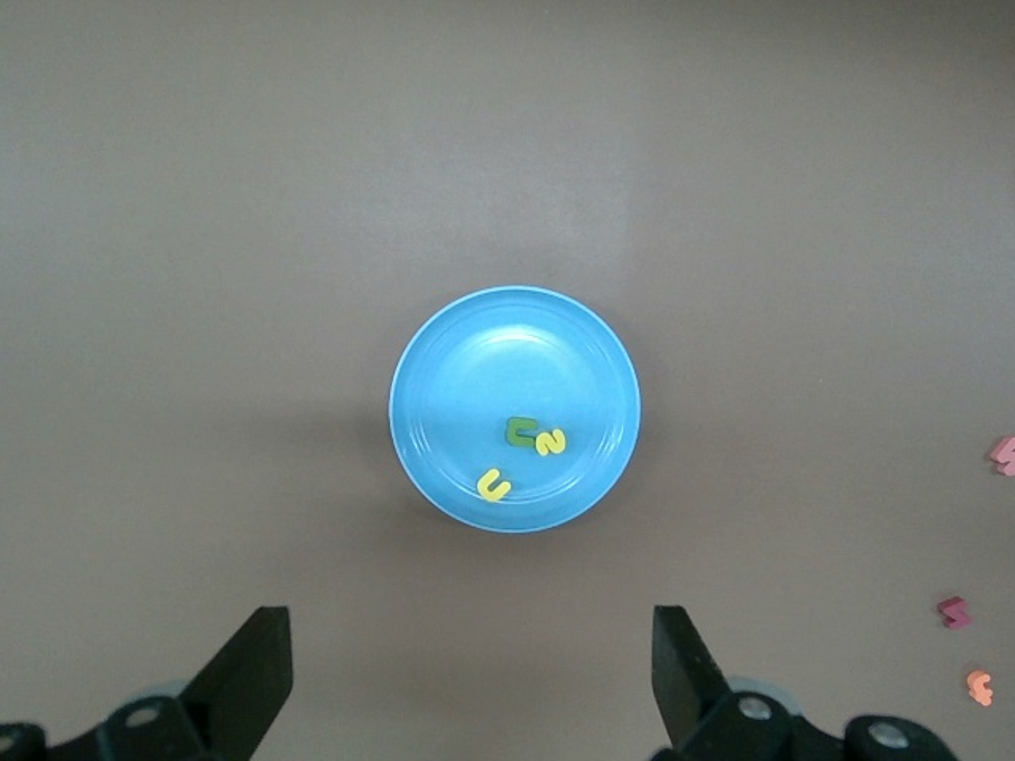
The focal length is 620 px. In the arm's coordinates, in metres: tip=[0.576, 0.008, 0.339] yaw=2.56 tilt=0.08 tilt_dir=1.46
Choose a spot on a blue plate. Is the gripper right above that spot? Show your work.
Blue plate: pixel (501, 355)
Spot straight below the gripper: (484, 397)
Error right in the picture ≈ 0.015 m
Error up in the picture ≈ 0.033 m
Picture right, in the arm's axes = (cos(yaw), sin(yaw)) = (cos(2.56), sin(2.56)) = (-0.836, 0.549)
Picture up, in the arm's axes = (-sin(yaw), cos(yaw)) = (-0.549, -0.836)
Move = error right · picture right + error up · picture up = 0.015 · (-0.836, 0.549) + 0.033 · (-0.549, -0.836) = (-0.031, -0.019) m
New position = tip + move = (0.576, 0.008) + (-0.031, -0.019) = (0.545, -0.011) m
Length of the move = √((-0.031)² + (-0.019)²) = 0.036 m
Lined up (within 0.02 m)? 0.036 ≥ 0.02, so no
